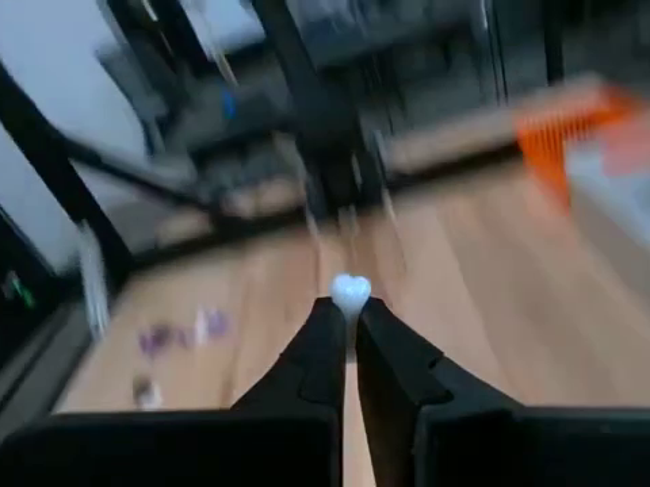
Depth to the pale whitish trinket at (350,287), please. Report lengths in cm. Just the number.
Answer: 10.4
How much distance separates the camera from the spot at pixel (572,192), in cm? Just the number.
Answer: 40.7
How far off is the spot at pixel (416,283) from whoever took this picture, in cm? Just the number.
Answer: 46.6
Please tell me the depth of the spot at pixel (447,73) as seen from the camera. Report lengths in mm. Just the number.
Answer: 3421
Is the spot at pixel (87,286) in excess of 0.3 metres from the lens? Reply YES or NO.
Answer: YES
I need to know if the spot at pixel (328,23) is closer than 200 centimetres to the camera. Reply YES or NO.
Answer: YES
